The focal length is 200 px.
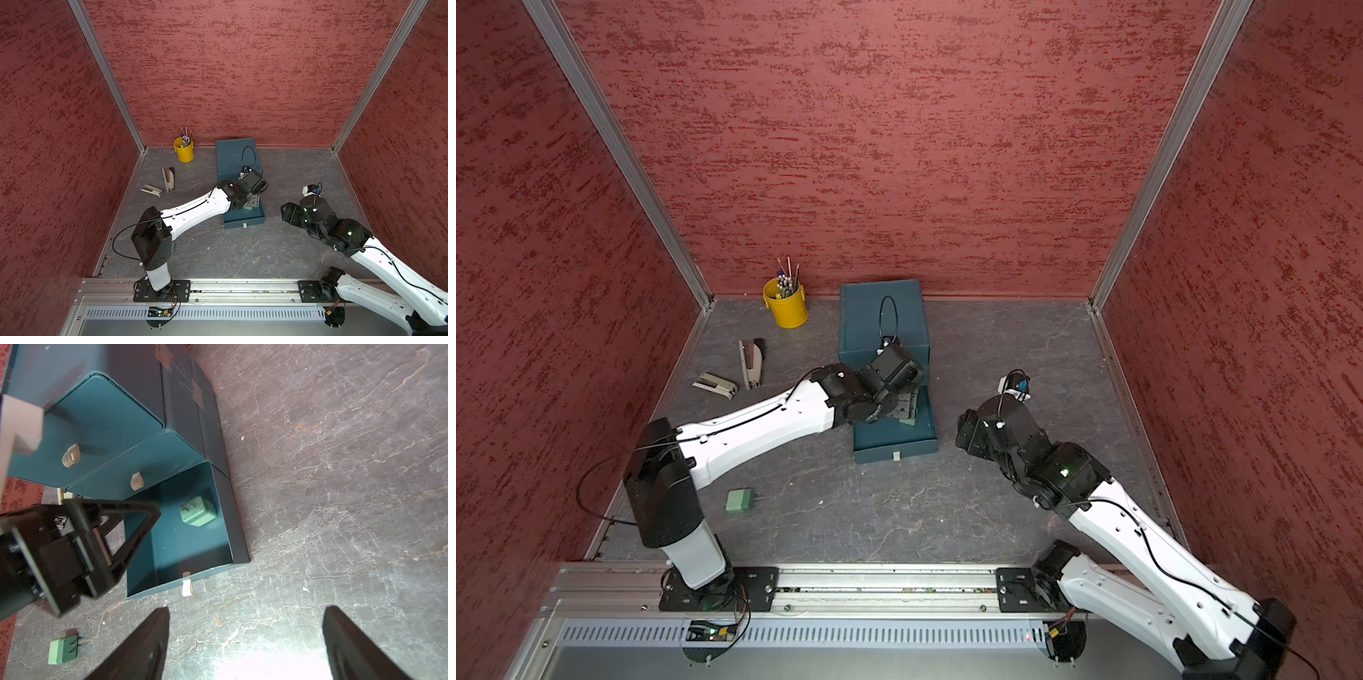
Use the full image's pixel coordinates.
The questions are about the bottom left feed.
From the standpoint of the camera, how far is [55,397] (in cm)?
18.5

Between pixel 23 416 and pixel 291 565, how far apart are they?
292 millimetres

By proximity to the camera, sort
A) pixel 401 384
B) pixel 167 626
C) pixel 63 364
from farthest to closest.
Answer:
pixel 401 384 > pixel 63 364 > pixel 167 626

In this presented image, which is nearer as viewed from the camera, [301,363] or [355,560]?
[355,560]

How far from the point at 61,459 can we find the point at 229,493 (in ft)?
0.671

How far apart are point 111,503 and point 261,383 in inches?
12.86

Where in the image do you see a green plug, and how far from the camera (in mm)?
(197, 516), 308 mm

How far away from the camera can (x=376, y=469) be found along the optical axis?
0.799 feet

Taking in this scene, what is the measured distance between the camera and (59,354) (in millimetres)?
210

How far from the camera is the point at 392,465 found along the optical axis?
235 millimetres

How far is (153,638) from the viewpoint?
0.086 metres

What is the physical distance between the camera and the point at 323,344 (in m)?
0.313

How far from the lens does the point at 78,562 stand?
0.157m

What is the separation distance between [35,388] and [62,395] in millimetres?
75

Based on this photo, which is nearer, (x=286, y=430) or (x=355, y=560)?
(x=355, y=560)

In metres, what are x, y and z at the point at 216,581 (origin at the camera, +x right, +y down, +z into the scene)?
(-0.011, 0.101, 0.324)

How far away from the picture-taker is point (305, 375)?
319 mm

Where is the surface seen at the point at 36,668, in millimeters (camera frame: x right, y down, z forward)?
(-401, 315, 490)
